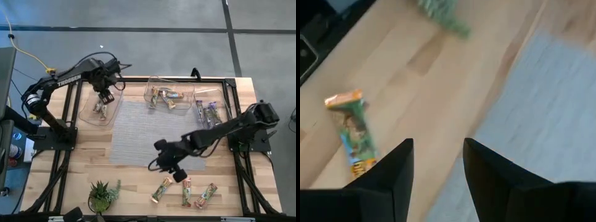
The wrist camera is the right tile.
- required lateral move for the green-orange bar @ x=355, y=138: left
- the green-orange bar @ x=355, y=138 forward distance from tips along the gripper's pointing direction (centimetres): 10
